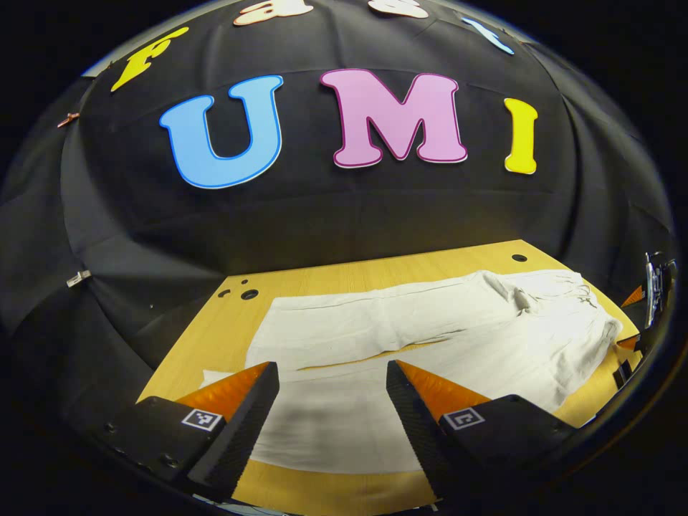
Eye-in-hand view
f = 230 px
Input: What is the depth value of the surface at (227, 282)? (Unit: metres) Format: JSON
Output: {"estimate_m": 0.702}
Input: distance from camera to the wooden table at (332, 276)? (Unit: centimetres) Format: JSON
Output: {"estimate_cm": 65.2}
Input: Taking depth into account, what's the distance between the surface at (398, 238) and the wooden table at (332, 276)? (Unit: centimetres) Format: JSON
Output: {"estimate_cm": 22.4}
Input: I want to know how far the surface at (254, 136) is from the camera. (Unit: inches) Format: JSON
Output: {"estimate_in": 16.8}
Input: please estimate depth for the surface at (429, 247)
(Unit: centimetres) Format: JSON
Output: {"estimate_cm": 66.8}
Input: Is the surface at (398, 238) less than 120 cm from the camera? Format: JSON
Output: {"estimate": true}
